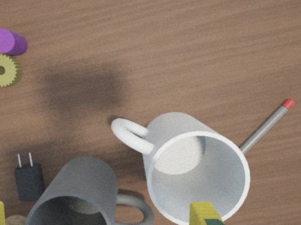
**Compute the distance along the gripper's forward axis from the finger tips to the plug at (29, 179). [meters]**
about 0.162 m

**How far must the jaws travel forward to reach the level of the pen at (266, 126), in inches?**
about 6.6 in

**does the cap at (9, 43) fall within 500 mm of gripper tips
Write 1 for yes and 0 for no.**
1

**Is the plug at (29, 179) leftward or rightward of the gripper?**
left

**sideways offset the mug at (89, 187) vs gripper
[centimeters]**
1.7 cm left

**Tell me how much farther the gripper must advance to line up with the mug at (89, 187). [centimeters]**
about 10.5 cm

